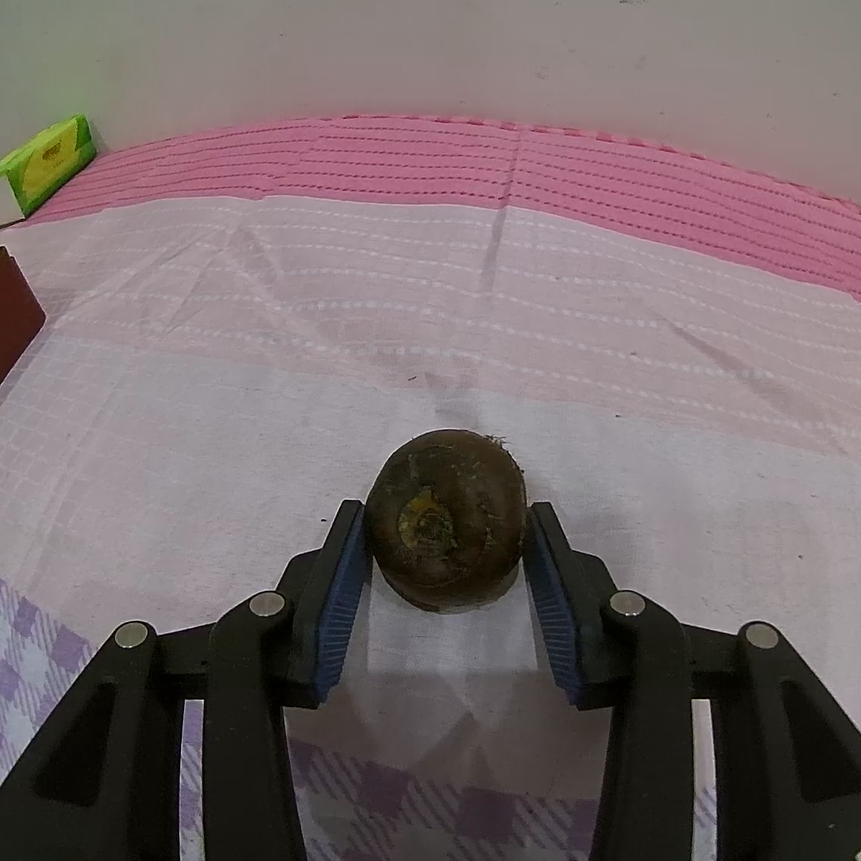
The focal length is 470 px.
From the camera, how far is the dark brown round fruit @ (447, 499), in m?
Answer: 0.103m
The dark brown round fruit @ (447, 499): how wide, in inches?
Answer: 1.5in
